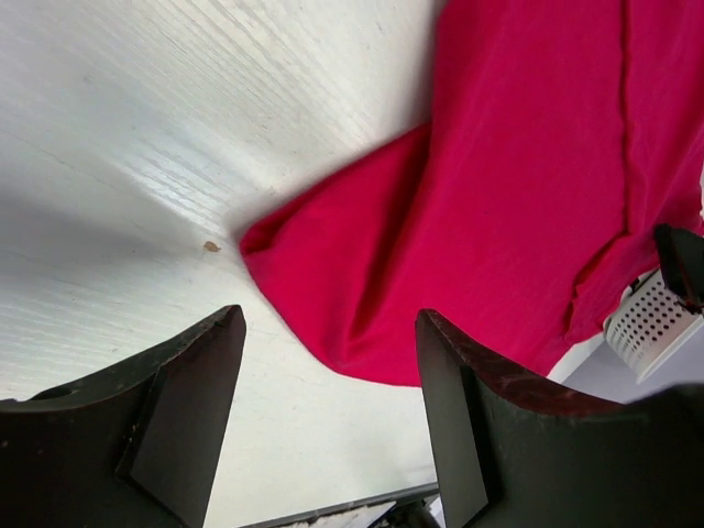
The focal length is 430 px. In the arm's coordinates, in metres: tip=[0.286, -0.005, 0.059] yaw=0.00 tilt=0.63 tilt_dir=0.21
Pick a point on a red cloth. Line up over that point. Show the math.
Red cloth: pixel (504, 217)
Where the gripper would land: (275, 256)
Gap right in the image ≈ 0.156 m
Gap up in the image ≈ -0.048 m, ignoring height (the point only appears above the landing spot because of the viewpoint)
Image right, in the arm's axes = (cos(yaw), sin(yaw)) = (cos(0.00), sin(0.00)) = (1.000, 0.000)
Image up, in the arm's axes = (-sin(yaw), cos(yaw)) = (0.000, 1.000)
Move = gap right × image right + gap up × image up = 0.156 × (1.000, 0.000) + (-0.048) × (0.000, 1.000) = (0.156, -0.048) m
Target = tip + move = (0.286, -0.005) + (0.156, -0.048) = (0.442, -0.053) m
Distance to move = √(0.156² + (-0.048)²) = 0.163 m
Lined up to begin with (within 0.02 m)? 0.163 ≥ 0.02, so no
